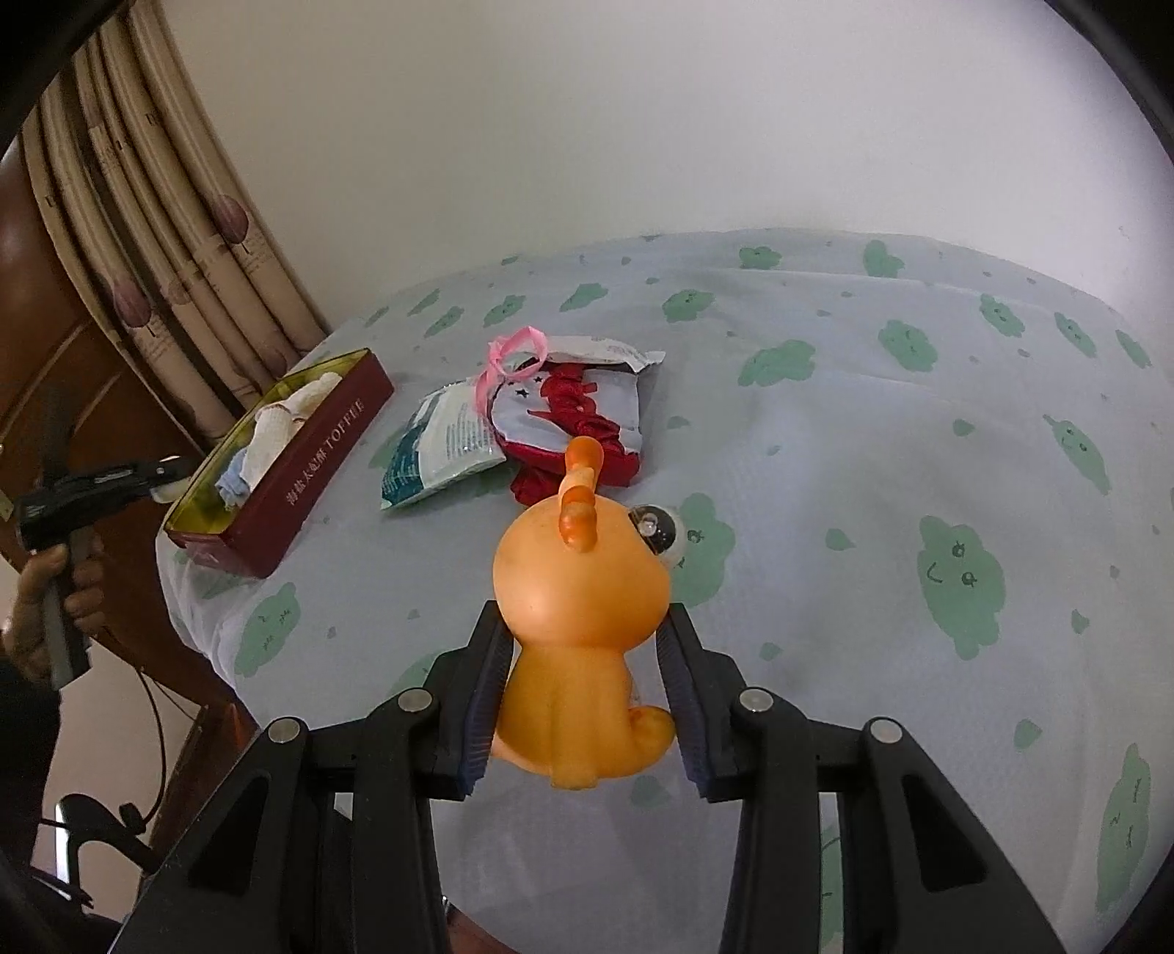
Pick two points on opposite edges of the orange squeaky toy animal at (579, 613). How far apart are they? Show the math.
True span ≈ 3.8 cm
Edges: (500, 613), (666, 613)
Apparent span = 666 − 500 = 166 px
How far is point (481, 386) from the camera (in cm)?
25.5
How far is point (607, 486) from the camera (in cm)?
22.8
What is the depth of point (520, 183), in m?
0.483
